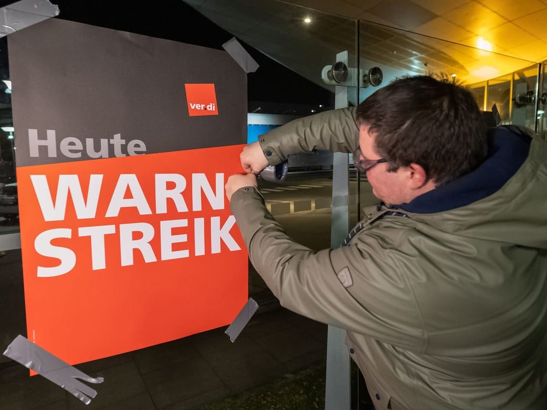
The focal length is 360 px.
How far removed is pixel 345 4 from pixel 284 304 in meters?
6.27

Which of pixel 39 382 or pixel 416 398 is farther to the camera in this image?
pixel 39 382

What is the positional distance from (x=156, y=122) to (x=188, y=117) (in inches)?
5.0

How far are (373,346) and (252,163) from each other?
792 millimetres

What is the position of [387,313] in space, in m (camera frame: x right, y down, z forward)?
(0.27, 0.26, 0.85)

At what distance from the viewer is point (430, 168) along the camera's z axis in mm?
899

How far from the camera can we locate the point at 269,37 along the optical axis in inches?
71.4

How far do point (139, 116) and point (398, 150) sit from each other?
94cm

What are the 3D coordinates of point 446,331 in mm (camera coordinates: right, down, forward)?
(421, 308, 855)

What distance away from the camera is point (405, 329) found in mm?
862

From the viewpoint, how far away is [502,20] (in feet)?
20.0

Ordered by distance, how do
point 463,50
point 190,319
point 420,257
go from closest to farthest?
1. point 420,257
2. point 190,319
3. point 463,50

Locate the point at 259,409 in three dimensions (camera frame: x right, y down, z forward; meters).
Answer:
(-0.08, 1.25, 2.23)

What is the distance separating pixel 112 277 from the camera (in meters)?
1.38

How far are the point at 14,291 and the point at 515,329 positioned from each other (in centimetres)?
407

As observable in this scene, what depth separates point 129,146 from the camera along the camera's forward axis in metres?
1.35

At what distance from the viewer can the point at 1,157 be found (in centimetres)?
128

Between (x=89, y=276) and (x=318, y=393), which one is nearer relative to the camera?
(x=89, y=276)

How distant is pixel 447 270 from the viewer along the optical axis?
2.69ft

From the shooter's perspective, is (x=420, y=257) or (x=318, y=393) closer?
(x=420, y=257)

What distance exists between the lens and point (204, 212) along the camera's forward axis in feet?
5.01

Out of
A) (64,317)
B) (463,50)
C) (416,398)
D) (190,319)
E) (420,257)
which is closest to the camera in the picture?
(420,257)

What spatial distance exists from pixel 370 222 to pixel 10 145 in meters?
1.22
